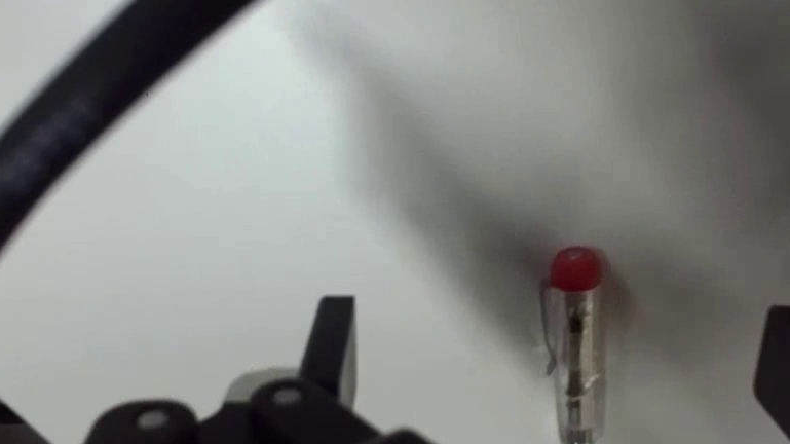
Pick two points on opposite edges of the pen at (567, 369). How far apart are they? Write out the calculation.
Real size: about 1.9 cm
Edges: (547, 369), (604, 369)
Size in pixels = 604 - 547 = 57 px
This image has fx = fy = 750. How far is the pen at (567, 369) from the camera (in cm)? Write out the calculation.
Depth = focal length * real size / size in pixels = 750 * 1.9 / 57 = 25.0 cm
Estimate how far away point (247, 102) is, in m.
0.23
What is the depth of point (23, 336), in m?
0.26
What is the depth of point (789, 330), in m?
0.15
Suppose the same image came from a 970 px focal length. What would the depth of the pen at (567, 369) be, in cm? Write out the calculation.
Depth = focal length * real size / size in pixels = 970 * 1.9 / 57 = 32.3 cm
